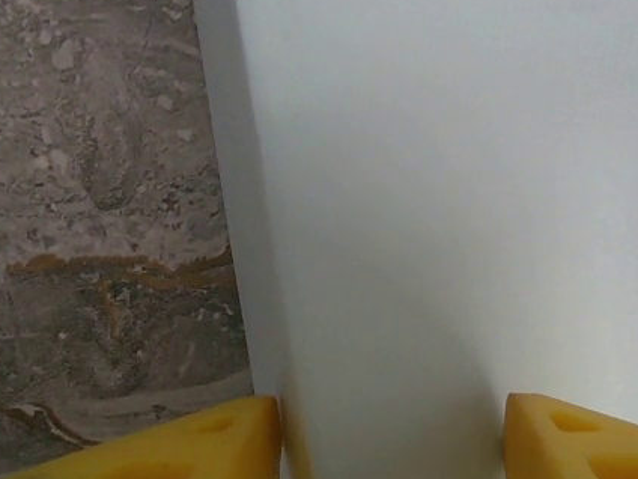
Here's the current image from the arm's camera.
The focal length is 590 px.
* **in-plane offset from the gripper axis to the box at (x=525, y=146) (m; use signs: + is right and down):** [0.023, -0.038]
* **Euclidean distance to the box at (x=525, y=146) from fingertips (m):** 0.051
